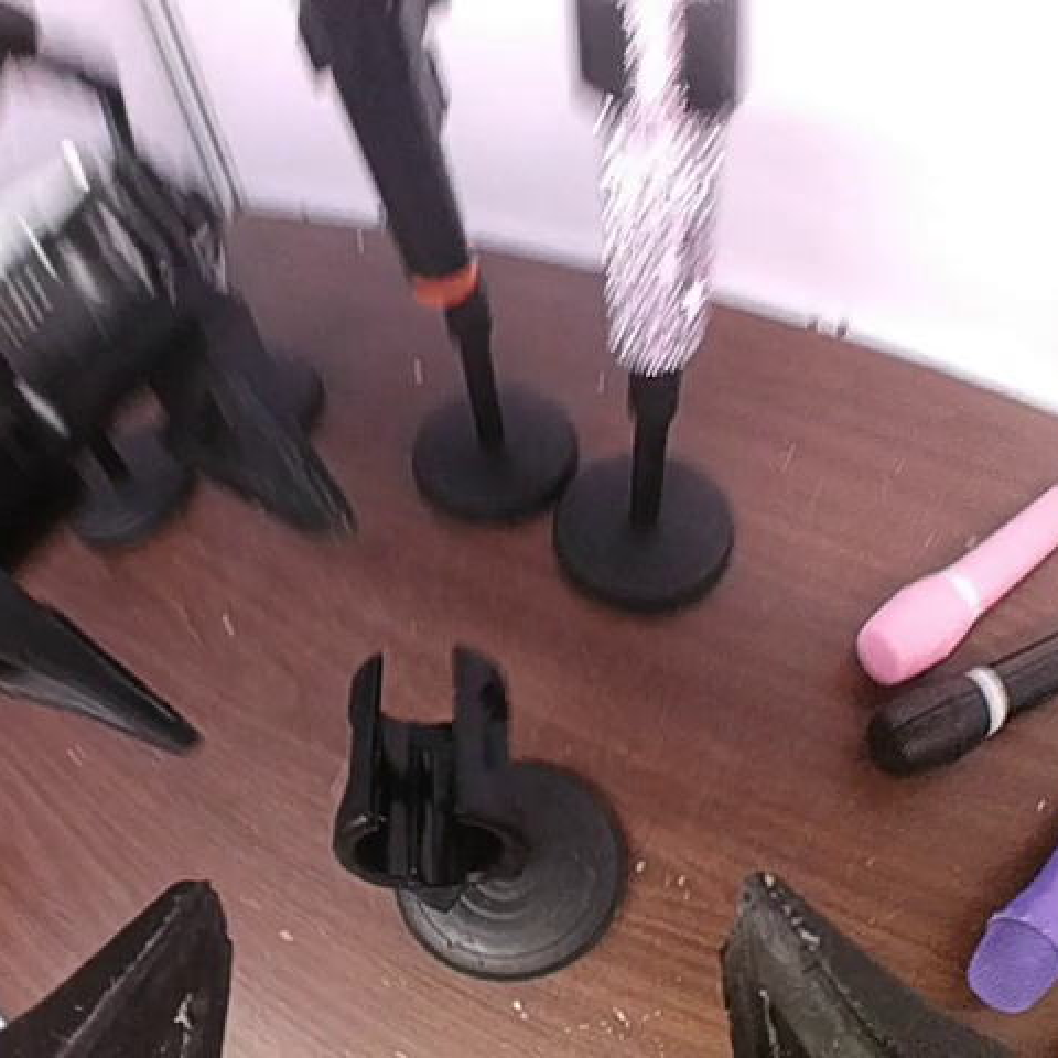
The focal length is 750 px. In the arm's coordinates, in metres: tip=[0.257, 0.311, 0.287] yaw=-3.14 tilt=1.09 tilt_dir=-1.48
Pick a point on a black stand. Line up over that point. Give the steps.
Black stand: at (644, 530)
Spot straight below the gripper: (568, 995)
Offset right in the picture ≈ 0.062 m
Offset up in the picture ≈ 0.249 m
Picture right, in the arm's axes = (cos(yaw), sin(yaw)) = (cos(-3.14), sin(-3.14)) = (-1.000, -0.002)
Picture up, in the arm's axes = (-sin(yaw), cos(yaw)) = (0.002, -1.000)
Move = offset right × picture right + offset up × picture up = 0.062 × (-1.000, -0.002) + 0.249 × (0.002, -1.000) = (-0.062, -0.249) m
Goal = tip + move = (0.257, 0.311) + (-0.062, -0.249) = (0.195, 0.062) m
Length of the move = √((-0.062)² + (-0.249)²) = 0.257 m
Already lined up (within 0.02 m)? 0.257 ≥ 0.02, so no
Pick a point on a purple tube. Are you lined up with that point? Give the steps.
Purple tube: at (1028, 946)
Spot straight below the gripper: (568, 995)
Offset right in the picture ≈ 0.216 m
Offset up in the picture ≈ -0.020 m, ignoring height (the point only appears above the landing spot because of the viewpoint)
Picture right, in the arm's axes = (cos(yaw), sin(yaw)) = (cos(-3.14), sin(-3.14)) = (-1.000, -0.002)
Picture up, in the arm's axes = (-sin(yaw), cos(yaw)) = (0.002, -1.000)
Move = offset right × picture right + offset up × picture up = 0.216 × (-1.000, -0.002) + (-0.020) × (0.002, -1.000) = (-0.216, 0.020) m
Goal = tip + move = (0.257, 0.311) + (-0.216, 0.020) = (0.041, 0.331) m
Length of the move = √((-0.216)² + 0.020²) = 0.217 m
Lined up (within 0.02 m)? 0.217 ≥ 0.02, so no
